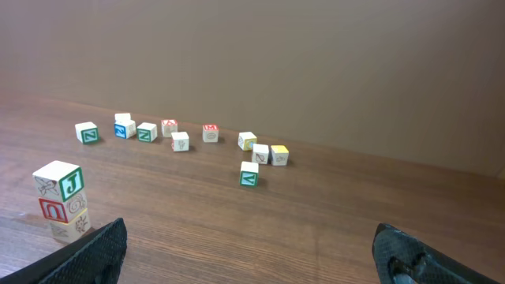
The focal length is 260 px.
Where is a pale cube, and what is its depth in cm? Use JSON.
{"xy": [58, 177], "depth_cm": 25.8}
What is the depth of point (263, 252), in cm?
31.9
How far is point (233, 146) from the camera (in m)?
0.571
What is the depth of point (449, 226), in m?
0.414
